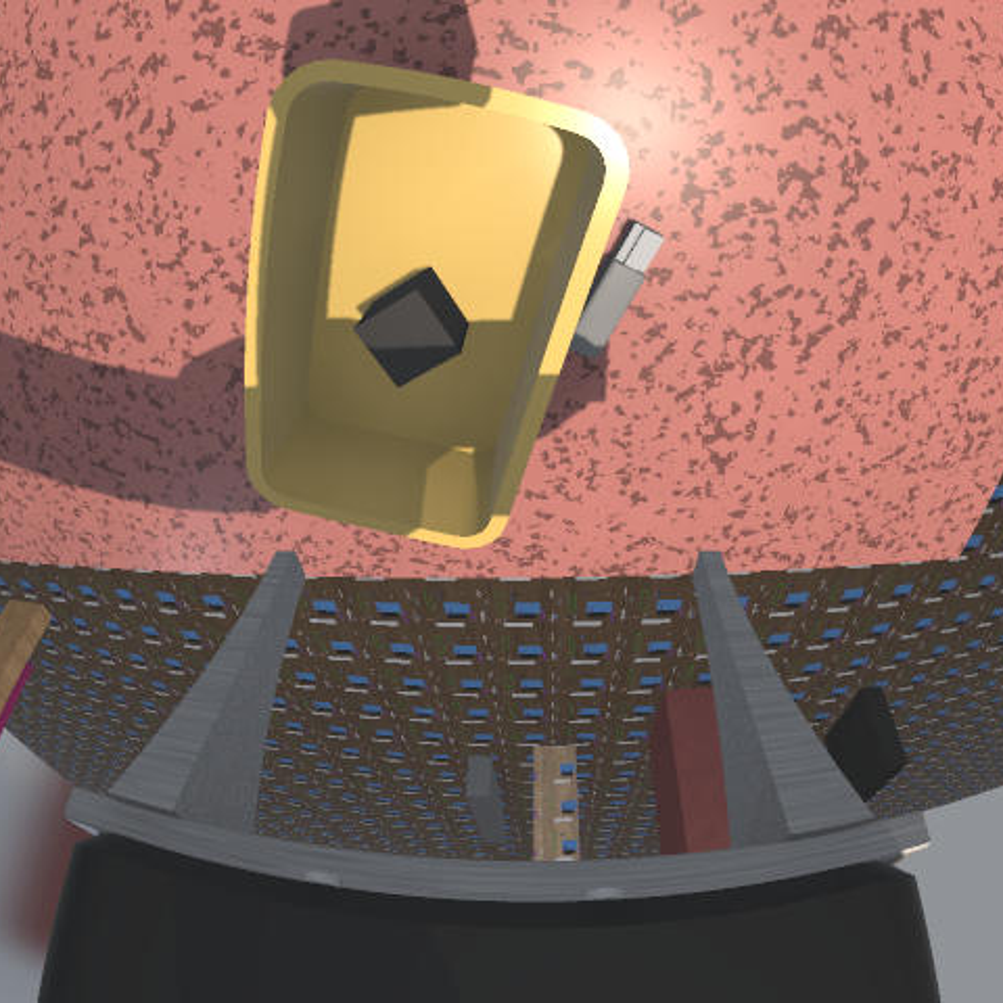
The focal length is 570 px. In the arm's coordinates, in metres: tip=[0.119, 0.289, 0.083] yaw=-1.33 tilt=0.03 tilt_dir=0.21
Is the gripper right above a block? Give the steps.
Block: pixel (412, 327)
Going straight down, the gripper lands at: (514, 326)
Offset right in the picture ~ -0.032 m
Offset up in the picture ~ 0.011 m
Picture right, in the arm's axes = (cos(yaw), sin(yaw)) = (cos(-1.33), sin(-1.33)) = (0.238, -0.971)
Picture up, in the arm's axes = (-sin(yaw), cos(yaw)) = (0.971, 0.238)
Move = offset right * picture right + offset up * picture up = -0.032 * (0.238, -0.971) + 0.011 * (0.971, 0.238) = (0.003, 0.034) m
Goal = tip + move = (0.119, 0.289) + (0.003, 0.034) = (0.122, 0.323) m
Distance to move = sqrt(0.003**2 + 0.034**2) = 0.034 m
Lined up (within 0.02 m)? 0.034 >= 0.02, so no
